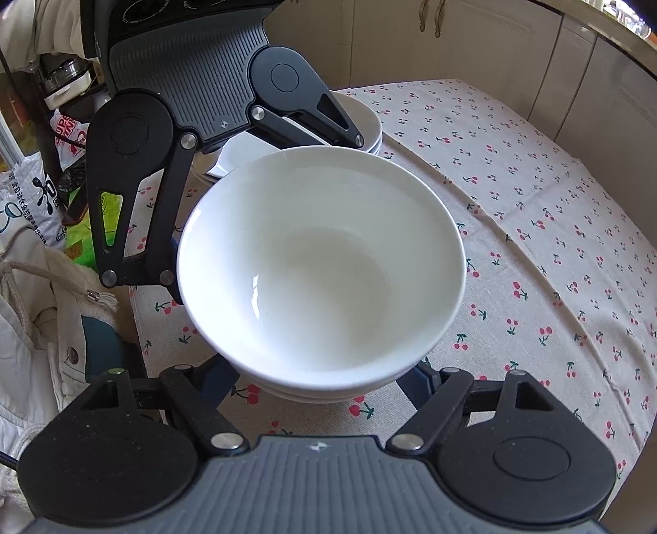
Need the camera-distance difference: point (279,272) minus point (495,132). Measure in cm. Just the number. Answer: -19.5
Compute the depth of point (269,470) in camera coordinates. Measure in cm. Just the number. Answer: 4.6
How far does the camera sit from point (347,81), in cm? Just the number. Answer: 107.4
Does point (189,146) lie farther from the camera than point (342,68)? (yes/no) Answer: no
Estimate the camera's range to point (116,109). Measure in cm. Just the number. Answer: 9.5
